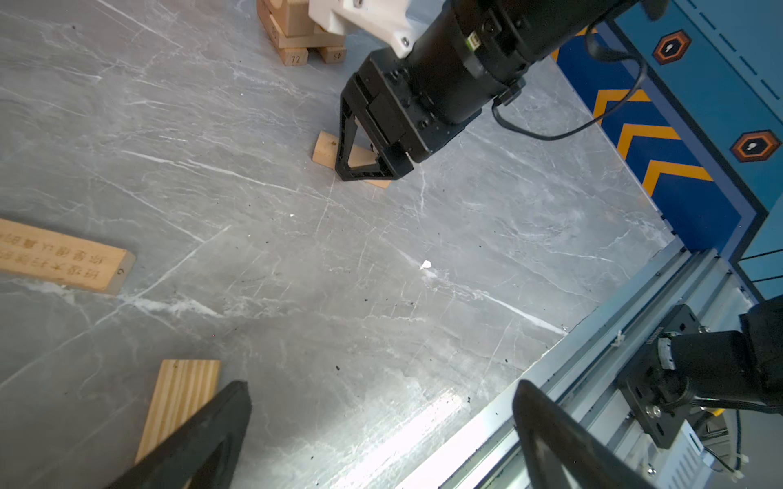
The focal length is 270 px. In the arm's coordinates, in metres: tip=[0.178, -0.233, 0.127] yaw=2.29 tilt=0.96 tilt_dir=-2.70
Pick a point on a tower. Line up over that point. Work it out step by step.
Tower: pixel (297, 29)
Spot straight below the gripper: (318, 388)
Offset right in the picture ≈ -0.052 m
Offset up in the picture ≈ 0.288 m
Picture right, in the arm's axes = (cos(yaw), sin(yaw)) = (cos(2.29), sin(2.29)) = (-0.659, 0.752)
Picture up, in the arm's axes = (-sin(yaw), cos(yaw)) = (-0.752, -0.659)
Move = offset right · picture right + offset up · picture up = -0.052 · (-0.659, 0.752) + 0.288 · (-0.752, -0.659) = (-0.182, -0.229) m
Target = tip + move = (0.178, -0.233) + (-0.182, -0.229) = (-0.004, -0.462) m
Length of the move = √((-0.182)² + (-0.229)²) = 0.293 m
Already lined up (within 0.02 m)? 0.293 ≥ 0.02, so no
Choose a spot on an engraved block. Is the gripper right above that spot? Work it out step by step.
Engraved block: pixel (63, 258)
Spot straight below the gripper: (318, 388)
Offset right in the picture ≈ -0.153 m
Offset up in the picture ≈ 0.066 m
Picture right, in the arm's axes = (cos(yaw), sin(yaw)) = (cos(2.29), sin(2.29)) = (-0.659, 0.752)
Picture up, in the arm's axes = (-sin(yaw), cos(yaw)) = (-0.752, -0.659)
Move = offset right · picture right + offset up · picture up = -0.153 · (-0.659, 0.752) + 0.066 · (-0.752, -0.659) = (0.051, -0.159) m
Target = tip + move = (0.178, -0.233) + (0.051, -0.159) = (0.229, -0.392) m
Length of the move = √(0.051² + (-0.159)²) = 0.167 m
Lined up (within 0.02 m)? 0.167 ≥ 0.02, so no
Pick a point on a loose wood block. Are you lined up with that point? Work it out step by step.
Loose wood block: pixel (326, 150)
Spot straight below the gripper: (318, 388)
Offset right in the picture ≈ -0.011 m, after correcting for the viewing angle (in raw pixels, the point is right of the landing spot)
Offset up in the picture ≈ 0.181 m
Picture right, in the arm's axes = (cos(yaw), sin(yaw)) = (cos(2.29), sin(2.29)) = (-0.659, 0.752)
Picture up, in the arm's axes = (-sin(yaw), cos(yaw)) = (-0.752, -0.659)
Move = offset right · picture right + offset up · picture up = -0.011 · (-0.659, 0.752) + 0.181 · (-0.752, -0.659) = (-0.129, -0.128) m
Target = tip + move = (0.178, -0.233) + (-0.129, -0.128) = (0.049, -0.361) m
Length of the move = √((-0.129)² + (-0.128)²) = 0.182 m
Lined up (within 0.02 m)? 0.182 ≥ 0.02, so no
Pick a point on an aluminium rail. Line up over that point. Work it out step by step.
Aluminium rail: pixel (593, 360)
Spot straight below the gripper: (318, 388)
Offset right in the picture ≈ 0.294 m
Offset up in the picture ≈ 0.019 m
Picture right, in the arm's axes = (cos(yaw), sin(yaw)) = (cos(2.29), sin(2.29)) = (-0.659, 0.752)
Picture up, in the arm's axes = (-sin(yaw), cos(yaw)) = (-0.752, -0.659)
Move = offset right · picture right + offset up · picture up = 0.294 · (-0.659, 0.752) + 0.019 · (-0.752, -0.659) = (-0.208, 0.209) m
Target = tip + move = (0.178, -0.233) + (-0.208, 0.209) = (-0.030, -0.024) m
Length of the move = √((-0.208)² + 0.209²) = 0.295 m
Already lined up (within 0.02 m)? 0.295 ≥ 0.02, so no
